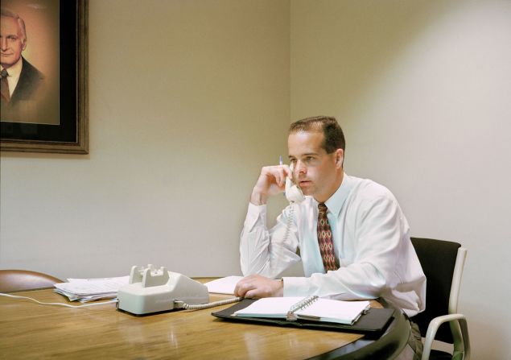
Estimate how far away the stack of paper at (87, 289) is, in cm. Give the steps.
Edges: (54, 286), (128, 283)
True size ≈ 23.7 cm
Size in pixels = sqrt((128 - 54)^2 + (286 - 283)^2) = 74 px
Focal length ≈ 490 px
Depth = focal length * true size / size in pixels = 490 * 23.7 / 74 = 156.9 cm
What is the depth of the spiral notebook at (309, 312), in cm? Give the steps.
Edges: (232, 315), (369, 302)
True size ≈ 33.9 cm
Size in pixels = sqrt((369 - 232)^2 + (315 - 302)^2) = 138 px
Depth = focal length * true size / size in pixels = 490 * 33.9 / 138 = 120.4 cm
